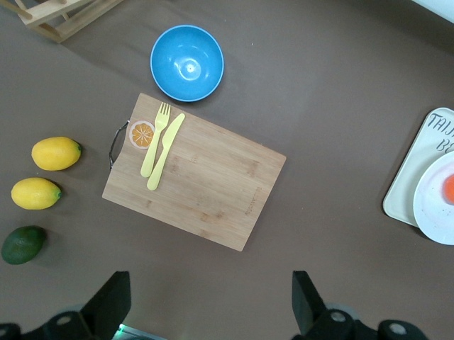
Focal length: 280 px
Point to a wooden cutting board, then give the depth in cm.
(205, 184), 58.7 cm

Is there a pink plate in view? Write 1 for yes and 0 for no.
0

